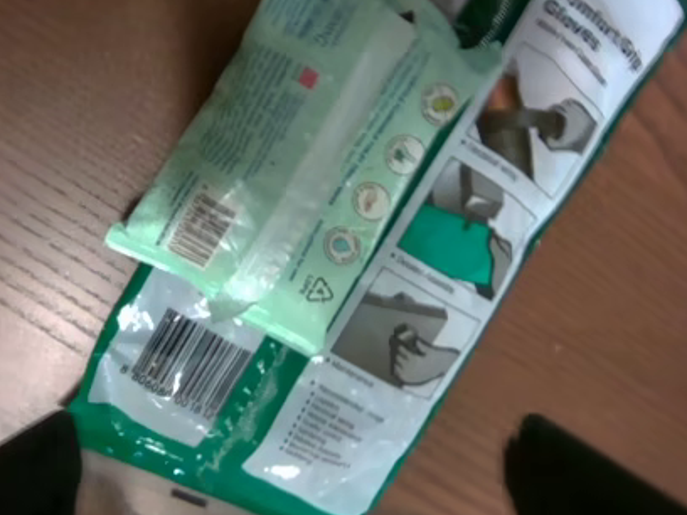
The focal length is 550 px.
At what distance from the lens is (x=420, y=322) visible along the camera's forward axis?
21.4cm

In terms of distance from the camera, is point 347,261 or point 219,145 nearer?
point 219,145

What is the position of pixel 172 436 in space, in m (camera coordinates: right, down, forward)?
(-0.066, 0.069, 0.206)

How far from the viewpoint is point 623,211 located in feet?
0.809

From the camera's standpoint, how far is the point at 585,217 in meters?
0.243

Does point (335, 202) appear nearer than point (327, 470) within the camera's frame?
Yes

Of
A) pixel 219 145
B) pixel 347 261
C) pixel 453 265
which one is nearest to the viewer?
pixel 219 145

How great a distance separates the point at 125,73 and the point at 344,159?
3.28 inches

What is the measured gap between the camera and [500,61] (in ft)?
0.615

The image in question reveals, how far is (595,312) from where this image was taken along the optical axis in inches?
10.08

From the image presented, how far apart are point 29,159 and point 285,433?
0.139 m

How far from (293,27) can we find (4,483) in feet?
0.455

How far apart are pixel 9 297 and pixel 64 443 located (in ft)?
0.426

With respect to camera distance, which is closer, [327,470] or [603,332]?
[327,470]

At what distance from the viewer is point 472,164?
20.5cm

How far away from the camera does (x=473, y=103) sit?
0.201 meters

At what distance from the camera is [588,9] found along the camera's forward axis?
205 mm

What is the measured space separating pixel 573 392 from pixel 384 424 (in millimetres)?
99

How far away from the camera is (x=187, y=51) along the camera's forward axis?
0.611 ft

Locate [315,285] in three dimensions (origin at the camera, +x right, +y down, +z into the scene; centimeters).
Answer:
(-1.0, 0.9, 18.7)

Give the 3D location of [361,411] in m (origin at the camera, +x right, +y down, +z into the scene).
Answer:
(0.006, 0.061, 0.218)

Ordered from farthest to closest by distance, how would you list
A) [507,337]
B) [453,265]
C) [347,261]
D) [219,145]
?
[507,337]
[453,265]
[347,261]
[219,145]

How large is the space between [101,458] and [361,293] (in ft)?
0.409
